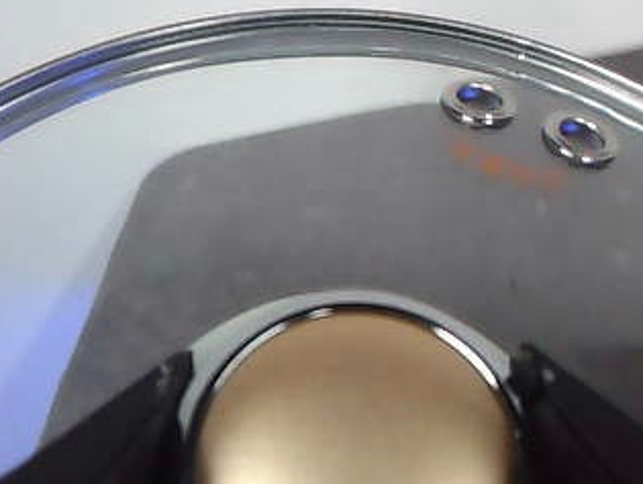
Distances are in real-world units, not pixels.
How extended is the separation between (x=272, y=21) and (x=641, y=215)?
0.504 metres

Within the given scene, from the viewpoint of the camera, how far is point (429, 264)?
697 mm

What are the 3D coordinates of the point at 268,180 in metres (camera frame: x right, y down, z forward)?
(-0.050, -0.057, 0.865)

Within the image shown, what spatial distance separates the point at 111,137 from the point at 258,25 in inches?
29.06

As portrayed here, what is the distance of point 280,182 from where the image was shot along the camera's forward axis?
2.807 feet

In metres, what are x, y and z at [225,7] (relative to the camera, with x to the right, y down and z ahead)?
(-0.082, -0.201, 0.785)

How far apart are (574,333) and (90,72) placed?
1.490ft

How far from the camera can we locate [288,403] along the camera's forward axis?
0.104m

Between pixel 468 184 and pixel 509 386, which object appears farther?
pixel 468 184

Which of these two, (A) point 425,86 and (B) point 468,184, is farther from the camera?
(A) point 425,86

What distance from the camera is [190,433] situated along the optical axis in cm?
10.7

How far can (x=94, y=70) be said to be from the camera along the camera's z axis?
20.1 cm

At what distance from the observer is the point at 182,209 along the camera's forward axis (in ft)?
2.882

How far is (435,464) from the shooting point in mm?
100

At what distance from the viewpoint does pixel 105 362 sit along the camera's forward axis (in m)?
0.791

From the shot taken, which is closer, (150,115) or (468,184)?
(468,184)

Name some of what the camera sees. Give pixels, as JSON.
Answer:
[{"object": "glass lid", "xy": [94, 211]}]
